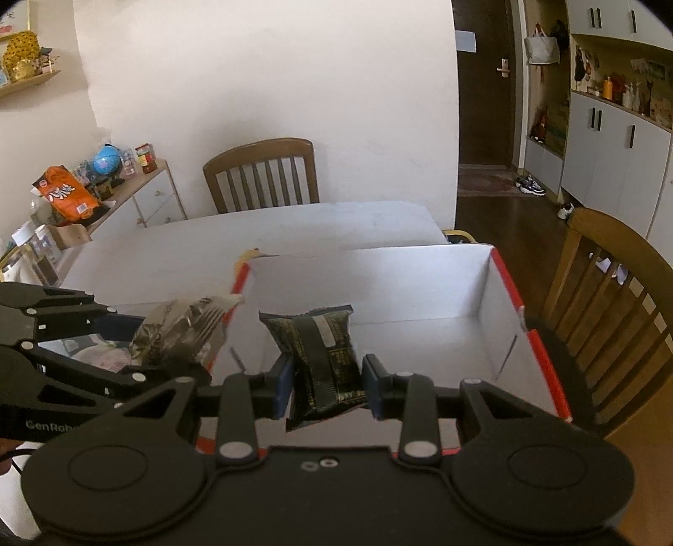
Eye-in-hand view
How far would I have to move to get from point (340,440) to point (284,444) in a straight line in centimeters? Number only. 5.8
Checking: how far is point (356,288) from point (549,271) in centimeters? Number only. 170.6
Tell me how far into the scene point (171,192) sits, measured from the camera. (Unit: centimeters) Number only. 129.1
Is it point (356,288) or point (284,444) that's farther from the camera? point (356,288)
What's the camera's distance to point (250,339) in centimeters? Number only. 33.3
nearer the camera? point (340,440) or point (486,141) point (340,440)
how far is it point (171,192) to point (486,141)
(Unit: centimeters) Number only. 269.3
